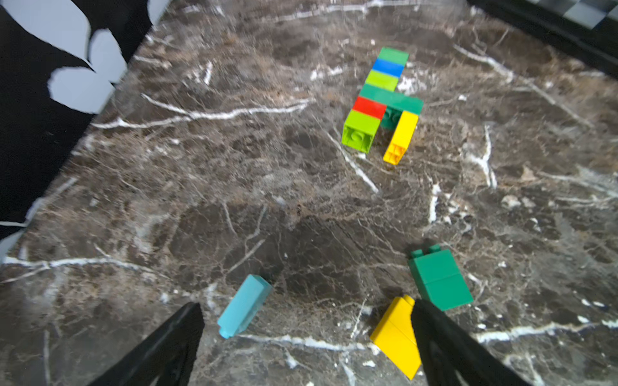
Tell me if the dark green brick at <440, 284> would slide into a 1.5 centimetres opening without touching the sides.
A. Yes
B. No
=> B. No
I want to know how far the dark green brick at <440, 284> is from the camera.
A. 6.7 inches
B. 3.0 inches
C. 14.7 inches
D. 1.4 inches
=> A. 6.7 inches
